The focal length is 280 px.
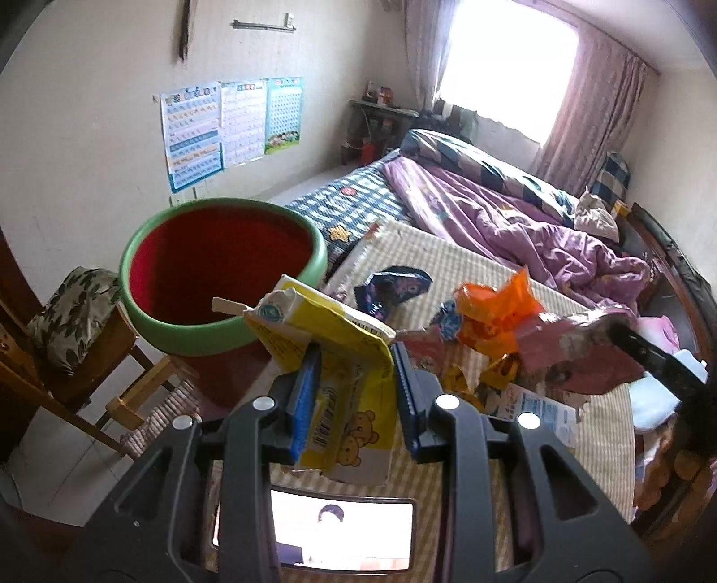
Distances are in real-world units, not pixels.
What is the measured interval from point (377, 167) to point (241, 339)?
5.061ft

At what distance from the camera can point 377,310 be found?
264mm

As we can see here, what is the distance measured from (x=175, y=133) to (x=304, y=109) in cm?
114.6

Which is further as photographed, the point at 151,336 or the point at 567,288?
the point at 567,288

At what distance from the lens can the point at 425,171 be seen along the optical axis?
4.941 feet

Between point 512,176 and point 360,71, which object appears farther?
point 360,71

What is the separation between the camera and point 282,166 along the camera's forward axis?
2.003 m

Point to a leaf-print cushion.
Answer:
(75, 313)

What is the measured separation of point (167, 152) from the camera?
106.5 centimetres

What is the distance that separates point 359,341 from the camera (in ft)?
0.375

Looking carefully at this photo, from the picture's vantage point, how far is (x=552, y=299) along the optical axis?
0.395 meters

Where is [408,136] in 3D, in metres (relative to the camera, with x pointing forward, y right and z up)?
(1.630, 0.340, 0.967)

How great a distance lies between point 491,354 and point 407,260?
191 millimetres

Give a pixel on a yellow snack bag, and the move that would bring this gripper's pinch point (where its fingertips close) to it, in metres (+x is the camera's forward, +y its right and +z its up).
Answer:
(331, 327), offset (-0.017, -0.010, 0.016)

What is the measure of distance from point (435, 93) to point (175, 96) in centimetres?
230.9

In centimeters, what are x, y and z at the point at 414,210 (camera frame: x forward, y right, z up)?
(119.1, 25.3, 32.2)

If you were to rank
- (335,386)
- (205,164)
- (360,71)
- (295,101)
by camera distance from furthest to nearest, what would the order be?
(360,71)
(295,101)
(205,164)
(335,386)

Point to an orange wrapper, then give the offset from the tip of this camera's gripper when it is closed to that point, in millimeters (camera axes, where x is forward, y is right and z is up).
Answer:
(497, 310), offset (93, 125, 10)

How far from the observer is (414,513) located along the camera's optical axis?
0.526 ft

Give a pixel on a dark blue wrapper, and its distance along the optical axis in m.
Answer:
(394, 286), 0.299 m

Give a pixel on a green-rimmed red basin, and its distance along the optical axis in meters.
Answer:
(139, 310), 0.191 meters

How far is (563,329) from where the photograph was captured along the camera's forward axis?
0.171 m
